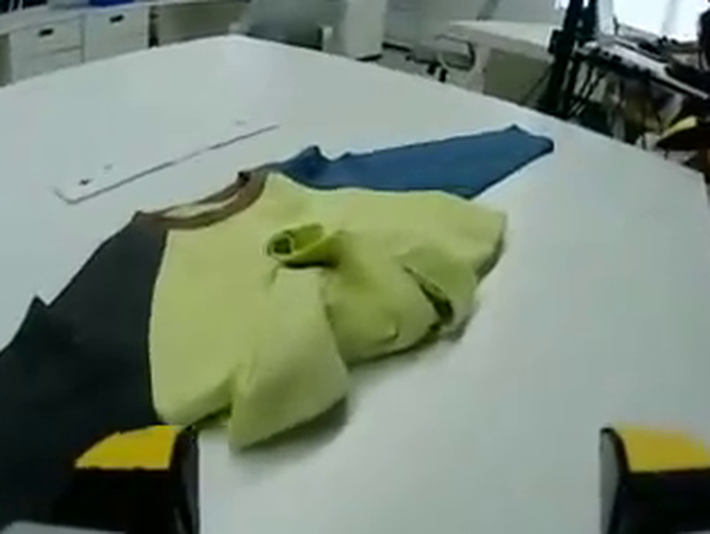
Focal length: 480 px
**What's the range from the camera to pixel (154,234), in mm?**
353 mm

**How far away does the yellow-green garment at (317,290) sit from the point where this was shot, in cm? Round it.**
27 cm

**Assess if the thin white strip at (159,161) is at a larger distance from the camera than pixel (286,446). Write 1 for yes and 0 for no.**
1

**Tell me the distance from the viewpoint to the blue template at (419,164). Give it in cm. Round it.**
53 cm

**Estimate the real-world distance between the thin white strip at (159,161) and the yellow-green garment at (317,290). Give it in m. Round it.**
0.31 m

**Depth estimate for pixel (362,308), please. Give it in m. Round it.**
0.28 m

